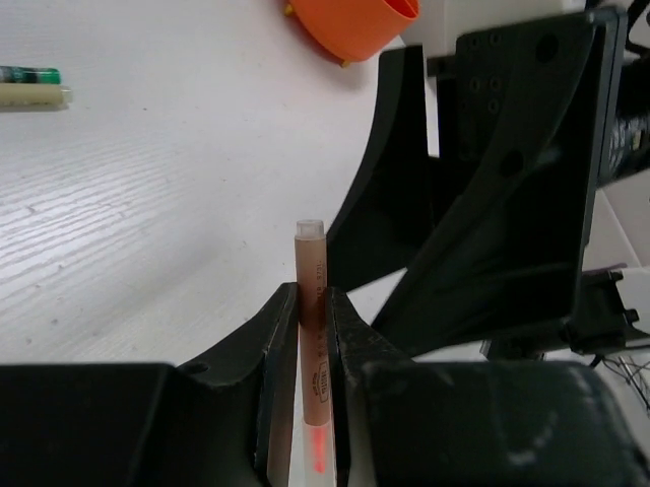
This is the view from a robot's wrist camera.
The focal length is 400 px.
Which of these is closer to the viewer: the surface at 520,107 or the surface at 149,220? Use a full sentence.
In the comparison between the surface at 520,107 and the surface at 149,220, the closer to the camera is the surface at 520,107.
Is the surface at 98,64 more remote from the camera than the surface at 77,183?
Yes
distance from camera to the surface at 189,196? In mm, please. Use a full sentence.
The surface at 189,196 has a depth from the camera of 278 mm.
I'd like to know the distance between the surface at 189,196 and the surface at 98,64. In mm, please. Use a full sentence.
The real-world distance between the surface at 189,196 and the surface at 98,64 is approximately 106 mm.
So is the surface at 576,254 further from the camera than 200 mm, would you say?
No
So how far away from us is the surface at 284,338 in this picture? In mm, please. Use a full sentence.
The camera is separated from the surface at 284,338 by 99 mm.
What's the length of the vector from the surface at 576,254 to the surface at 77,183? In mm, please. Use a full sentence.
As the crow flies, the surface at 576,254 to the surface at 77,183 is 253 mm.
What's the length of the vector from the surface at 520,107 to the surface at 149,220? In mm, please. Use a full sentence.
As the crow flies, the surface at 520,107 to the surface at 149,220 is 219 mm.
